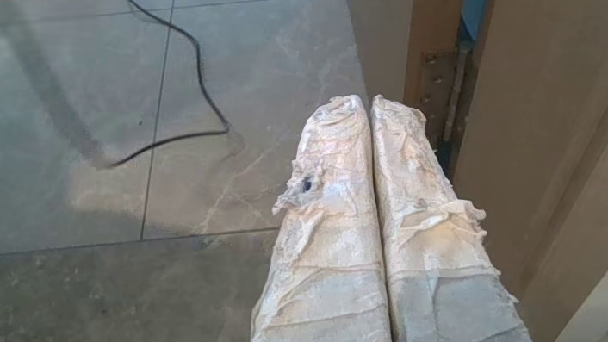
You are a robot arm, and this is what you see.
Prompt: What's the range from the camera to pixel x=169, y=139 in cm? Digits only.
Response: 101.6

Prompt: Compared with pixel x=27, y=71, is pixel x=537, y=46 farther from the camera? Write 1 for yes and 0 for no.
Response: 0

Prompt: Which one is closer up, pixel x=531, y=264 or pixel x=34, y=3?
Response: pixel x=531, y=264

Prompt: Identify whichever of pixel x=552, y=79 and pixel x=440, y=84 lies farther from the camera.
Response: pixel x=440, y=84

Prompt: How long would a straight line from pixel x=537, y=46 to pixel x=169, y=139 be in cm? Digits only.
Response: 72.6

